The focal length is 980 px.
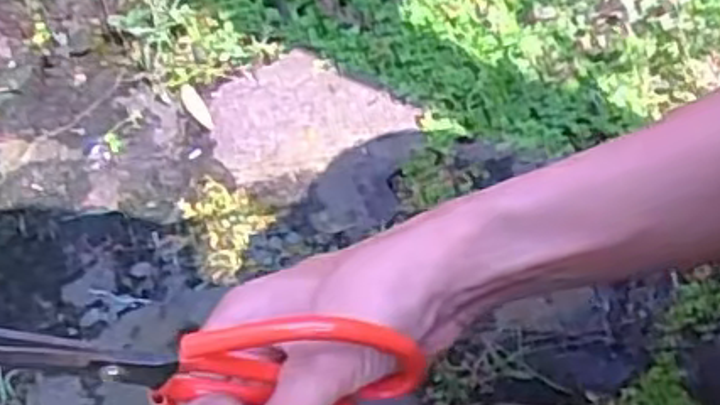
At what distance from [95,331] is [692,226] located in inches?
13.69

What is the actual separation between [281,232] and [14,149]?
0.182m

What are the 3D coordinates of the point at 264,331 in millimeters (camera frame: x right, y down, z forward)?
(-35, 47, 358)

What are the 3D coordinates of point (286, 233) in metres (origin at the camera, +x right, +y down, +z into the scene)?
(-0.045, 0.019, 0.598)

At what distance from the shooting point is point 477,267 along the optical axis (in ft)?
1.276

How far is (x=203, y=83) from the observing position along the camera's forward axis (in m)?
0.649

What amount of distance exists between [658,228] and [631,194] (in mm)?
18

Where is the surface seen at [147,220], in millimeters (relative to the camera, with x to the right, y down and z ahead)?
(-132, 11, 606)

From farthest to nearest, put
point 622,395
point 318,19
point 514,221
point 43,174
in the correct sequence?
point 318,19 > point 43,174 > point 622,395 > point 514,221

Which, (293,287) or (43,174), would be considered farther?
(43,174)

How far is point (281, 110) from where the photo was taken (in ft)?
2.095

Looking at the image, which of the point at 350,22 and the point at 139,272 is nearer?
the point at 139,272

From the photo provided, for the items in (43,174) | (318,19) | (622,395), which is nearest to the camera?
(622,395)

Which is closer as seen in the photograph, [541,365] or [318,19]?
[541,365]

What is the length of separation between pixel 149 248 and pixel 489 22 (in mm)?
281

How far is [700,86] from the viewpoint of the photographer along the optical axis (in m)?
0.650

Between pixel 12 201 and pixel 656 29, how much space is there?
444 millimetres

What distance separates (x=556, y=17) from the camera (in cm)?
69.1

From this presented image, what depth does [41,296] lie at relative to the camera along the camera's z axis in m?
0.579

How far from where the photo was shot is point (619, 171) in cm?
38.4

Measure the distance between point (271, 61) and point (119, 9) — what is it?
11.6 centimetres

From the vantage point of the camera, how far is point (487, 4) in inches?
27.33

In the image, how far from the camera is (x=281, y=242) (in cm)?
59.6
